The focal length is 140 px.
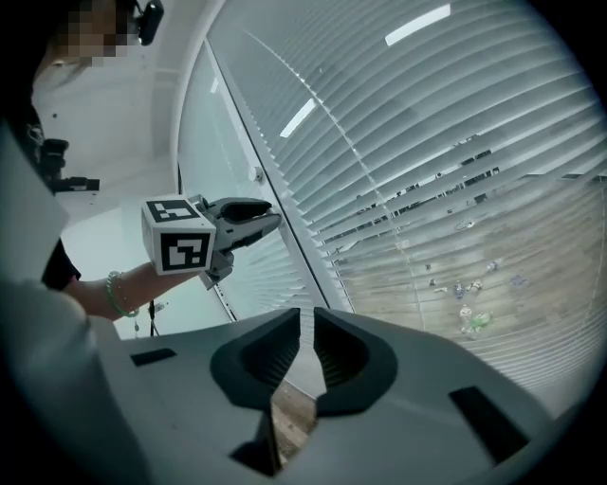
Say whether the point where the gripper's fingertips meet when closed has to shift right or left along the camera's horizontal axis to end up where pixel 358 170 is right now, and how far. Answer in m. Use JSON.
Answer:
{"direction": "right", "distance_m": 0.085}

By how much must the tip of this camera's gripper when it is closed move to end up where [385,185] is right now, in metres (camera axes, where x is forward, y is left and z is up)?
(0.061, -0.114, 0.126)

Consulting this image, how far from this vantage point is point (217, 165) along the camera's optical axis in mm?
498

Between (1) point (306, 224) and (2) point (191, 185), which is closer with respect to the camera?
(1) point (306, 224)

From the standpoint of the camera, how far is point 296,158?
0.818 ft

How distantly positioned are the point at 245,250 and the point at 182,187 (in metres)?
2.148

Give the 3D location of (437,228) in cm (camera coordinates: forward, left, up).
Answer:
(13.8, -16.4, 1.4)

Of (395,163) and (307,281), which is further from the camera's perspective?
(307,281)

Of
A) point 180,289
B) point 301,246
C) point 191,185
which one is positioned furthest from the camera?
point 180,289

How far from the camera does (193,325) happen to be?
5.314 feet

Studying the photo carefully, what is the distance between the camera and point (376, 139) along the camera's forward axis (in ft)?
0.507

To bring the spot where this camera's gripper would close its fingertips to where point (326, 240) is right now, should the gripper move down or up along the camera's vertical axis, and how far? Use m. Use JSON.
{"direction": "up", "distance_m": 0.053}

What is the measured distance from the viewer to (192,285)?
5.942 feet

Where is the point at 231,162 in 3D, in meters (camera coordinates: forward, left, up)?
(0.417, 0.244, 0.262)

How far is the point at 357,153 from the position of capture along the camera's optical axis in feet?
0.584

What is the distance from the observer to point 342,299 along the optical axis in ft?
0.918

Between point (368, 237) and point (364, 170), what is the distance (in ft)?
0.328

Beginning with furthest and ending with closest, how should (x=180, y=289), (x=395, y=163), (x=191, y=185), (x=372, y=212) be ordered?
(x=180, y=289)
(x=191, y=185)
(x=372, y=212)
(x=395, y=163)

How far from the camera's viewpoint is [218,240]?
0.617ft

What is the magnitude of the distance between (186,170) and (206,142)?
697 mm

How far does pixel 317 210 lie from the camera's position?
0.840 ft

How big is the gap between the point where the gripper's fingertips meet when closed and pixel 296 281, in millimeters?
269

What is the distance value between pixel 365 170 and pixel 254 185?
291 millimetres

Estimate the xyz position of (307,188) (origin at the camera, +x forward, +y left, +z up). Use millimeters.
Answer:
(254, -6, 97)

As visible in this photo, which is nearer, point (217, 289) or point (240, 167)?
point (240, 167)

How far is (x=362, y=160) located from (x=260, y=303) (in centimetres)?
65.7

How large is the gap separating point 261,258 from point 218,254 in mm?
272
